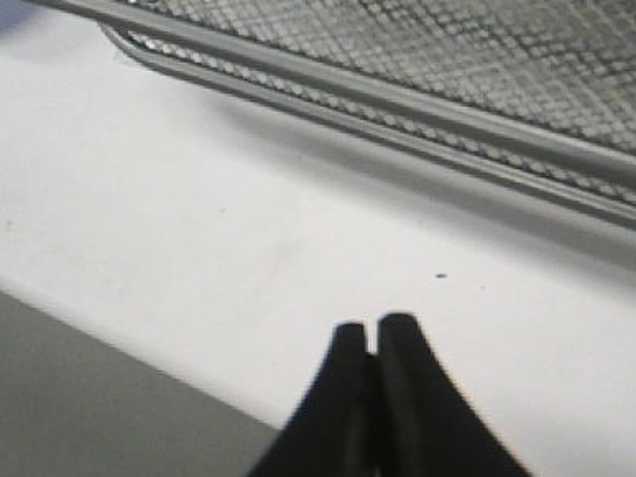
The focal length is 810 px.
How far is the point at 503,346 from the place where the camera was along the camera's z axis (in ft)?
0.773

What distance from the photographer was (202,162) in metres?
0.288

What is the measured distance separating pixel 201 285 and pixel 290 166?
0.163 ft

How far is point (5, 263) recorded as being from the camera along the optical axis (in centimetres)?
30.5

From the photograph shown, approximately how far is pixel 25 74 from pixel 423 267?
177 mm

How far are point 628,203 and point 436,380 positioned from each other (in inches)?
4.47

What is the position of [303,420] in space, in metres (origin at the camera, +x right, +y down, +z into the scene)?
(-0.001, 0.019, 0.088)

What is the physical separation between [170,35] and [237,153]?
0.110 m

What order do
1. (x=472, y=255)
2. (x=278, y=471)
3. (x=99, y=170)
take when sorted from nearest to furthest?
(x=278, y=471) < (x=472, y=255) < (x=99, y=170)

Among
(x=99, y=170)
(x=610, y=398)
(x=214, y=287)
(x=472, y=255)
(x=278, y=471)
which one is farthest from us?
(x=99, y=170)

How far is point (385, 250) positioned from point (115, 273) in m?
0.098

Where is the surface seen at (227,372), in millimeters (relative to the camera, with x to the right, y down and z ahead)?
(-29, 43, 268)

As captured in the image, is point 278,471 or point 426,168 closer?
point 278,471

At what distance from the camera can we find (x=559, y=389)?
0.228m

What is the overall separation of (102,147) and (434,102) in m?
0.184

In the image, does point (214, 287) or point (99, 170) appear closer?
point (214, 287)

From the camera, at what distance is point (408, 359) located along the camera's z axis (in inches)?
3.92

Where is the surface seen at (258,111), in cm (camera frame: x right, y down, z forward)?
(-2.1, -4.5, 28.4)

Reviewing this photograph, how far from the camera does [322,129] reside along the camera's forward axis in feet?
0.902

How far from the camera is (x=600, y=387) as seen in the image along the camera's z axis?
22.4cm

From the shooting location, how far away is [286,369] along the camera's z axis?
260 millimetres

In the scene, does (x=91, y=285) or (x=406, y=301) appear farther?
(x=91, y=285)

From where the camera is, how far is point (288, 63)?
16.1 centimetres
